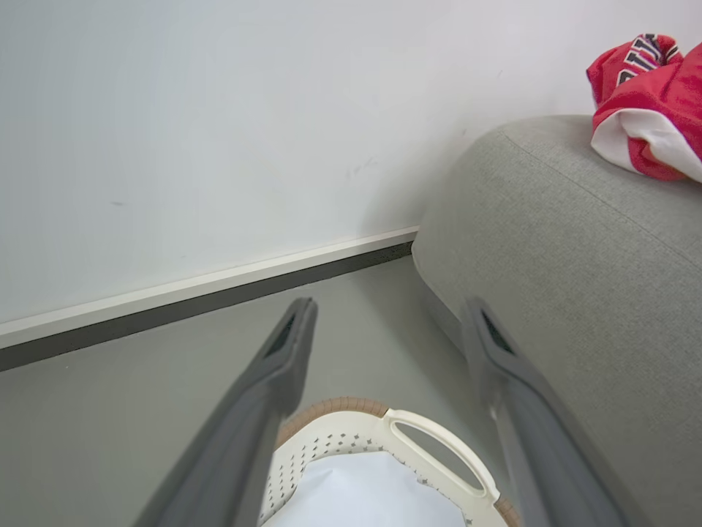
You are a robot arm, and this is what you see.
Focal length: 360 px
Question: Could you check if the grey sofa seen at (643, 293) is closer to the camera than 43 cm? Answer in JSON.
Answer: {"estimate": true}

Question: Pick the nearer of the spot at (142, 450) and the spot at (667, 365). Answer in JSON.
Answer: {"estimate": "spot at (667, 365)"}

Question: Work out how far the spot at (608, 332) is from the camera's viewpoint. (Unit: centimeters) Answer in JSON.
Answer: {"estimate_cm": 31.2}

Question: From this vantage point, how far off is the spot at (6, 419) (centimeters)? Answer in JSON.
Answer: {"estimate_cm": 39.5}

